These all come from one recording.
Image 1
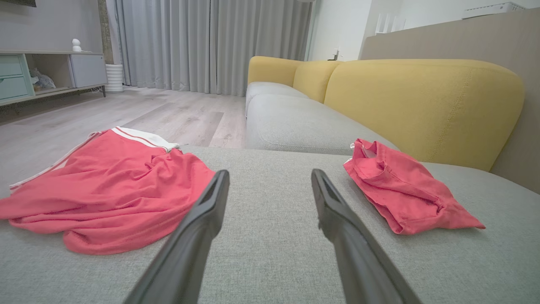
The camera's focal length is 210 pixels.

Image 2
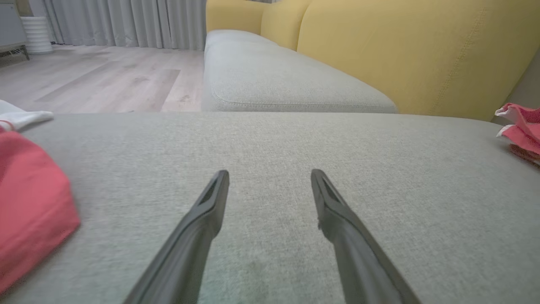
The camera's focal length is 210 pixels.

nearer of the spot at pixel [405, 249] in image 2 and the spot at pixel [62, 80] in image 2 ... The spot at pixel [405, 249] in image 2.
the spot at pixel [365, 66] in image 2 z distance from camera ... 792 mm.
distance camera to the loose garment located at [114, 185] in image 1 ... 279 mm.
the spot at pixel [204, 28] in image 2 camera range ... 3038 mm.
